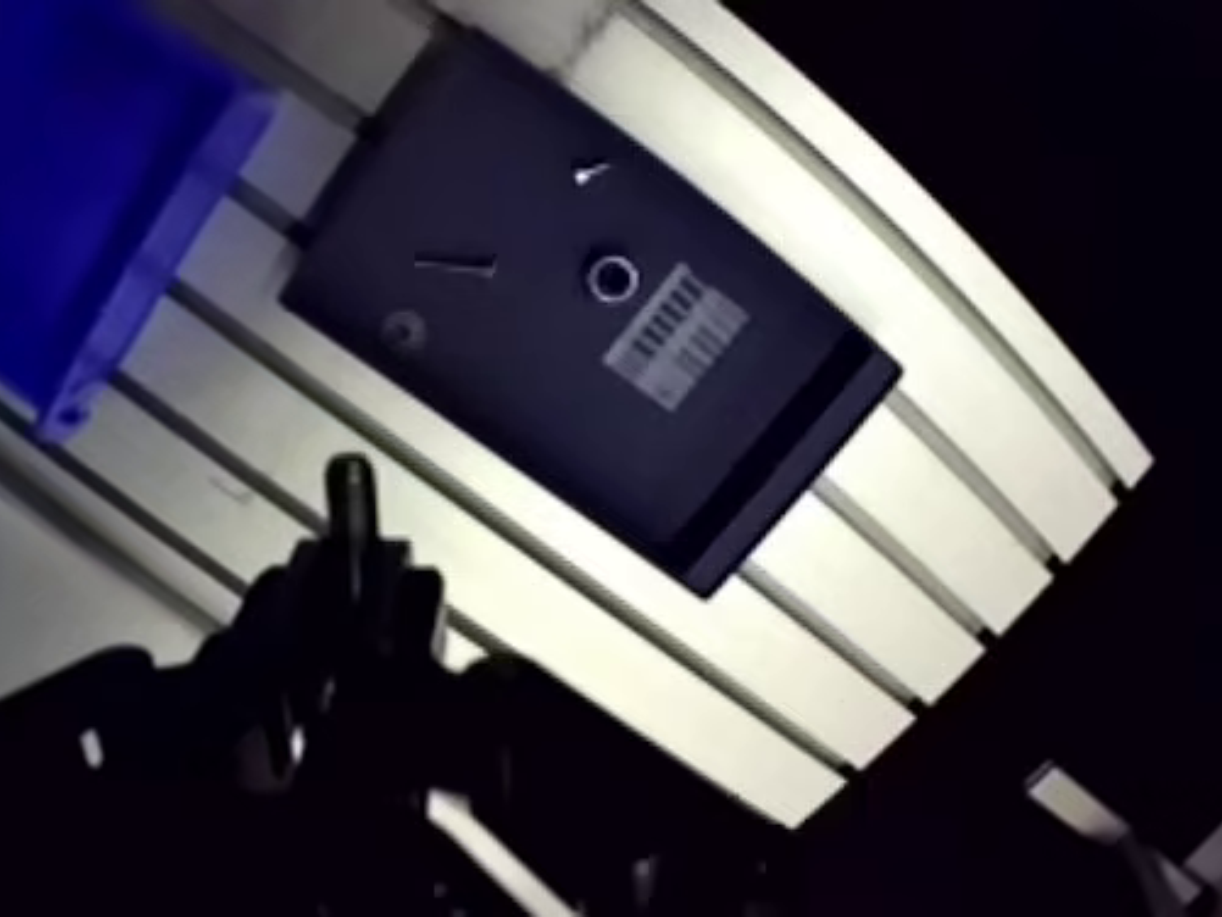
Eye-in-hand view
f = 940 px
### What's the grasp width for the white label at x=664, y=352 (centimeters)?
5 cm

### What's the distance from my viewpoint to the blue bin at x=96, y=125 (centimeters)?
33 cm

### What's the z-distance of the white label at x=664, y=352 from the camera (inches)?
14 in

